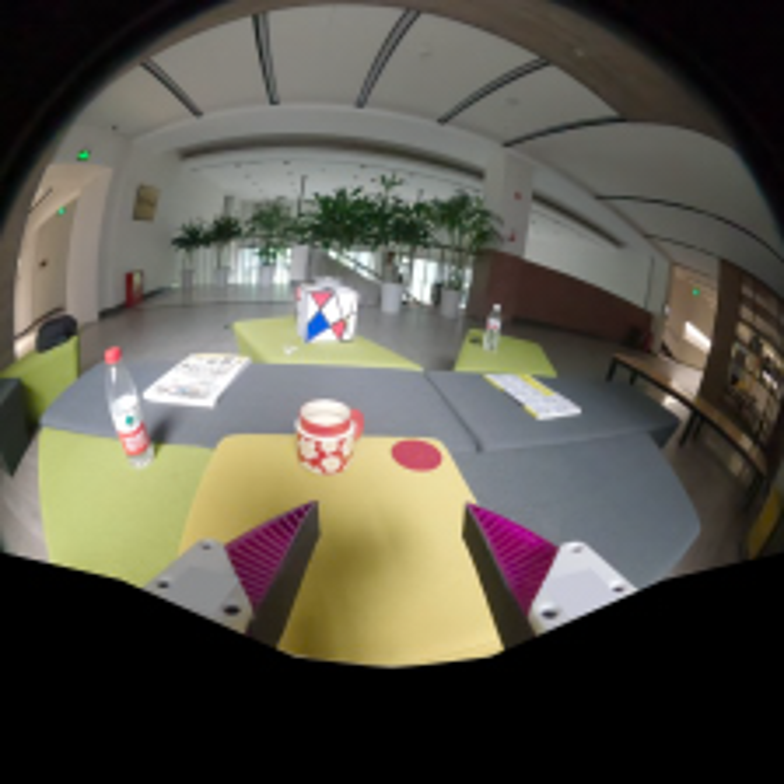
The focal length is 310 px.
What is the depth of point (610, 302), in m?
5.27
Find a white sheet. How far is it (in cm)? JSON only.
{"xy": [537, 397], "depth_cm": 95.2}
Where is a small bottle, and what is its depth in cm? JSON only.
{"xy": [495, 323], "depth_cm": 142.4}
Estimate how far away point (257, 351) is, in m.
1.08
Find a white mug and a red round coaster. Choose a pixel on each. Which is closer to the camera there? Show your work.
White mug: at (327, 435), depth ~ 42.9 cm
Red round coaster: at (418, 456), depth ~ 53.2 cm
Depths: 42.9 < 53.2
Closer to the camera: white mug
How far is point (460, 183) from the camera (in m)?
5.75
